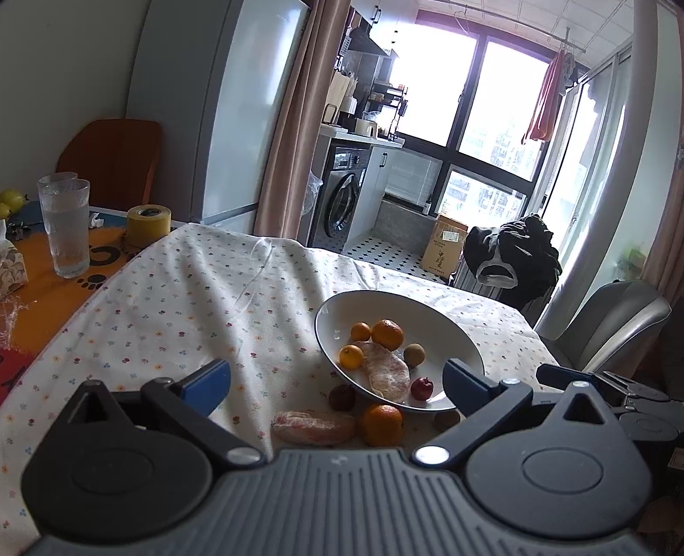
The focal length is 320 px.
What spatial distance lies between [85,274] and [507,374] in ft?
2.019

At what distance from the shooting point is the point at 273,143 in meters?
1.144

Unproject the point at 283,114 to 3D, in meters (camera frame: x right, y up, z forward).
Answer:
(-0.219, 0.620, 1.101)

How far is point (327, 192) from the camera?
68.29 inches

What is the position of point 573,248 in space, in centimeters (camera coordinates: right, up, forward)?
(112.8, 14.7, 127.1)

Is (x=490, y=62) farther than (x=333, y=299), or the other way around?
(x=490, y=62)

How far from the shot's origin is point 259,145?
43.03 inches

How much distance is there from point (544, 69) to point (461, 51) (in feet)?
2.460

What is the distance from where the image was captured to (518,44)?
1893 millimetres

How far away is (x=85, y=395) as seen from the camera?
6.8 centimetres

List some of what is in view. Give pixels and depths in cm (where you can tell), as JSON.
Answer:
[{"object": "dark red fruit", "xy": [342, 398], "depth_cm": 28.6}, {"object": "yellow tape roll", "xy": [149, 226], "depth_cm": 44.3}, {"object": "grey chair", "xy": [614, 325]}, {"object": "white plate", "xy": [432, 317], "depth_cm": 42.4}]

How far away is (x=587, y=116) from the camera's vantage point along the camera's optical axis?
148.3cm

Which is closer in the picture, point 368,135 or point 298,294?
point 298,294

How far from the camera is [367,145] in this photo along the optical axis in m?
1.990

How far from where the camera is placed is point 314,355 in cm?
34.6

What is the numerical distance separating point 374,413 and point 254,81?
3.436 ft

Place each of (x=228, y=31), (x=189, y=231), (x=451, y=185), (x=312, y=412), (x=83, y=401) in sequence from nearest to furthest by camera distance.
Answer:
(x=83, y=401) → (x=312, y=412) → (x=189, y=231) → (x=228, y=31) → (x=451, y=185)

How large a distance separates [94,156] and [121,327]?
929mm
